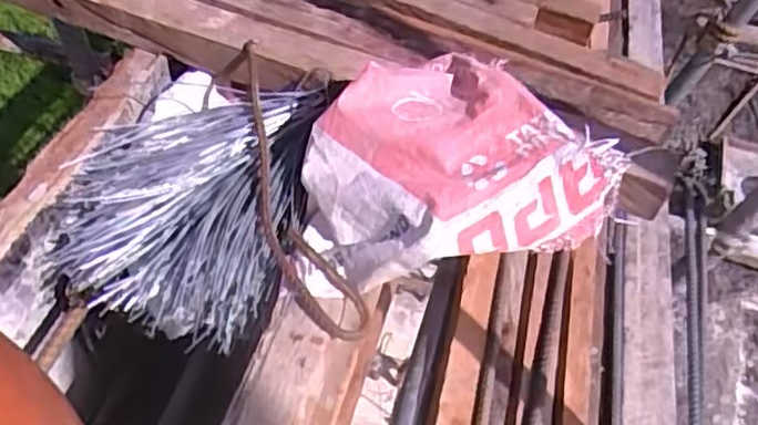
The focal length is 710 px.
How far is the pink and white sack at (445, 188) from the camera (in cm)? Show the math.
Endpoints: (302, 169), (626, 169)
True size ≈ 28.4 cm
Apparent size = 626 - 302 = 324 px
Depth = focal length · true size / apparent size = 710 · 28.4 / 324 = 62.2 cm
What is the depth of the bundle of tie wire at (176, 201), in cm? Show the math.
Endpoints: (296, 89), (220, 353)
True size ≈ 26.3 cm
Apparent size = √((296 - 220)² + (353 - 89)²) = 275 px
Depth = focal length · true size / apparent size = 710 · 26.3 / 275 = 67.9 cm
